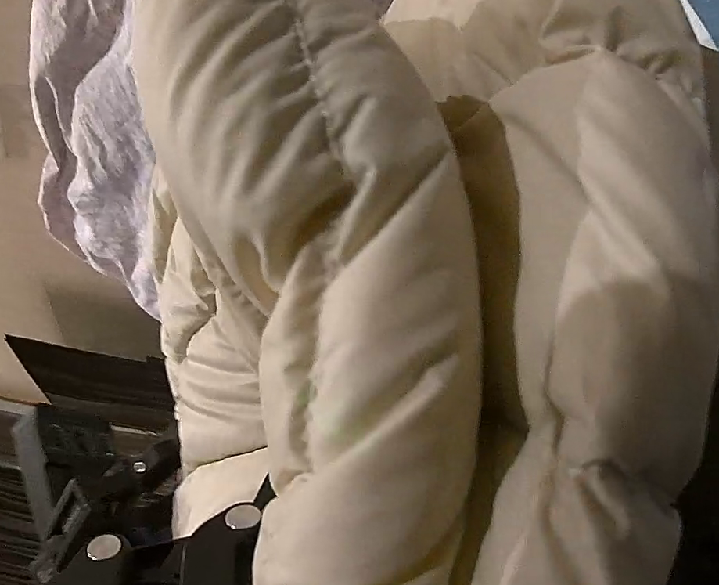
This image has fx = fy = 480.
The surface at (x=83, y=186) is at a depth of 55 cm.
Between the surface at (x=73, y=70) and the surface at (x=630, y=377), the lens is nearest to the surface at (x=630, y=377).
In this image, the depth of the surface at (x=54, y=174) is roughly 55 cm.
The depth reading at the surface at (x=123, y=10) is 36 cm.
